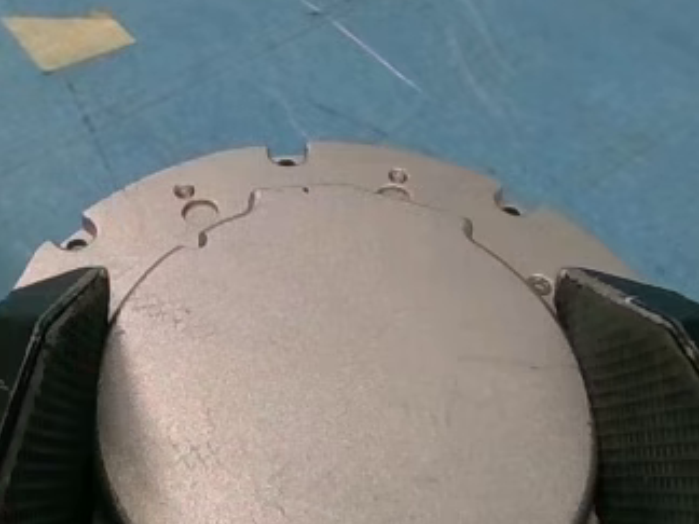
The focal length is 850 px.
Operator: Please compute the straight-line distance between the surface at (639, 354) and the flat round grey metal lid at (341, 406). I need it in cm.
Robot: 3.0 cm
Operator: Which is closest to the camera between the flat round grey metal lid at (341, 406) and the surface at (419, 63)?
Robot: the flat round grey metal lid at (341, 406)
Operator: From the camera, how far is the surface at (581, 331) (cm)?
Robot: 10.1 cm
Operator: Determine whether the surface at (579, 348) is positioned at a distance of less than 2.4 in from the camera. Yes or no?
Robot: no
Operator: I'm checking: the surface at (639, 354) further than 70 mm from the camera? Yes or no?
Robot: yes
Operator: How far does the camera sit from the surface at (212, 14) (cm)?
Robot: 21.3 cm
